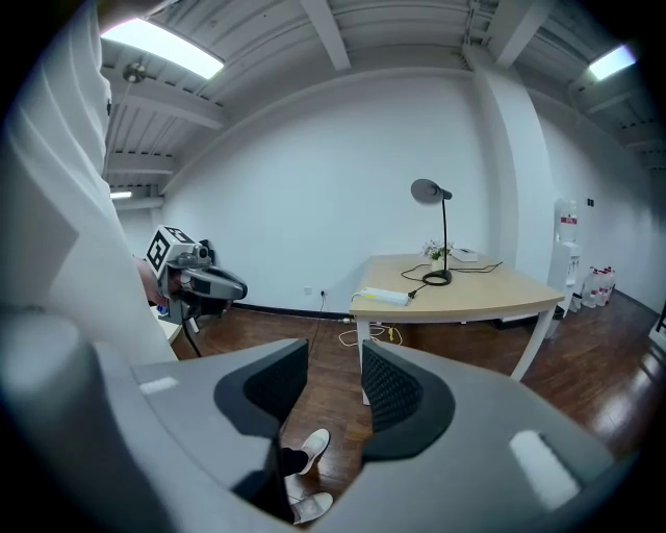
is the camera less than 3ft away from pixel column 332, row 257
nope
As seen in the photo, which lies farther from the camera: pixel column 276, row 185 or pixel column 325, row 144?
Probably pixel column 276, row 185.
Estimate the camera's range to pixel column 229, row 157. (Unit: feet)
Around 5.5ft.
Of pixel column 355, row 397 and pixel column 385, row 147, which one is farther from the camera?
It's pixel column 385, row 147.
